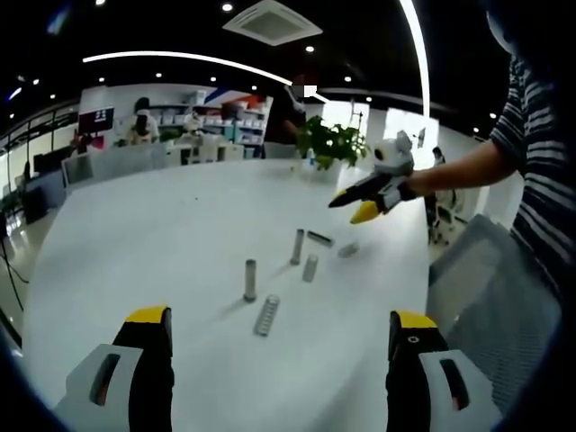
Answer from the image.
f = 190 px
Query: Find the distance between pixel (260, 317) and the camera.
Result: 189 mm
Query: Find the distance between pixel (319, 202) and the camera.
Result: 599 mm
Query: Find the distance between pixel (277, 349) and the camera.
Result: 160 mm
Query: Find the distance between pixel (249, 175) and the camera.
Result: 840 mm
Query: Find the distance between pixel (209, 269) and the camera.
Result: 255 mm
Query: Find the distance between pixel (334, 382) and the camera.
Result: 127 mm
